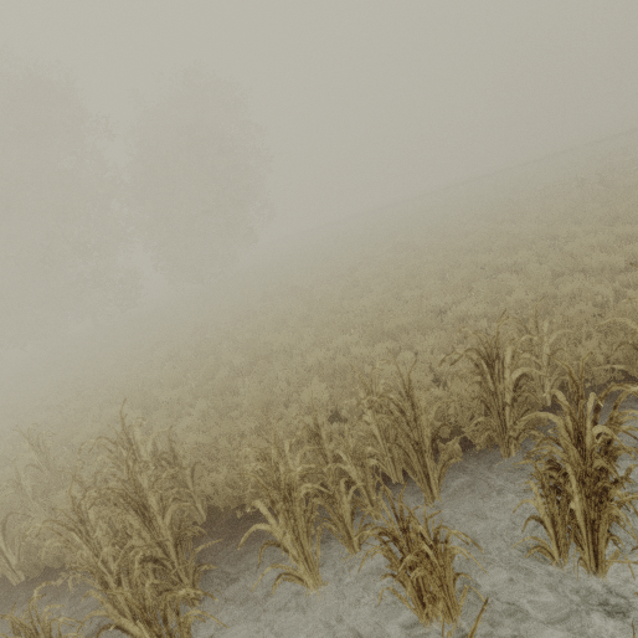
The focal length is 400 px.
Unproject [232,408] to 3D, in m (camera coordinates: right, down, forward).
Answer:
(-1.90, 1.95, 8.61)

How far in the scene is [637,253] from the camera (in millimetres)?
8786

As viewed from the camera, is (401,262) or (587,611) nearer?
(587,611)

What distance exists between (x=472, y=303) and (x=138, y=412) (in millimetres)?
8657

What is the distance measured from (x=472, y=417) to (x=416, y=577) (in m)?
3.09

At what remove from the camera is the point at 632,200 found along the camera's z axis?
1273 centimetres

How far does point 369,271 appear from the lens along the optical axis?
16.1 meters

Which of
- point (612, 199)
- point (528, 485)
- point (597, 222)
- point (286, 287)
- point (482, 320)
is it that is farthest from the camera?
point (286, 287)

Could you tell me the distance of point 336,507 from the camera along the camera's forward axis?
4359mm

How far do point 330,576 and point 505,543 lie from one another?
1.89 meters

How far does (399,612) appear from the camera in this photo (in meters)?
3.97

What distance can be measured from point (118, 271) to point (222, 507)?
2373cm

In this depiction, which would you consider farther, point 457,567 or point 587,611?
point 457,567

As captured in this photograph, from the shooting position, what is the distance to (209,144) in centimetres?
2690

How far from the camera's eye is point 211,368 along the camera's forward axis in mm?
10629

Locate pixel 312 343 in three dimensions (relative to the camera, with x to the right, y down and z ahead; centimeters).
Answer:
(-21, 63, 1057)

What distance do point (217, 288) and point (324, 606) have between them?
77.0 feet

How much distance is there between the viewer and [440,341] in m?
8.05

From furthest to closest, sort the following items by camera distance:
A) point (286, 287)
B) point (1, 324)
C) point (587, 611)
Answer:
point (1, 324), point (286, 287), point (587, 611)

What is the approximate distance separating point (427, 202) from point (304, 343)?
28.4 metres

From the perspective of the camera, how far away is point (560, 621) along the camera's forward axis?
3569 millimetres

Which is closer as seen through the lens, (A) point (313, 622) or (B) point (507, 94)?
(A) point (313, 622)
